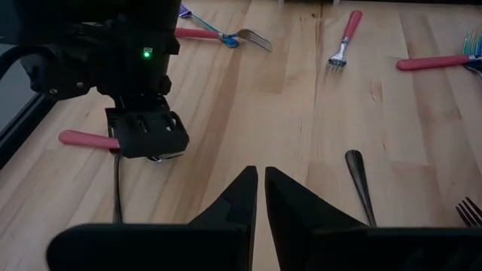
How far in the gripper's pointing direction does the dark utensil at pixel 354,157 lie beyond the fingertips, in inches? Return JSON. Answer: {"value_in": 6.5}
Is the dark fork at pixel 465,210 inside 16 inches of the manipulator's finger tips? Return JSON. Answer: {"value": true}
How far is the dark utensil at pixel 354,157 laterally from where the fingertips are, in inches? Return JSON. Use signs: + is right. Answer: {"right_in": 4.8}
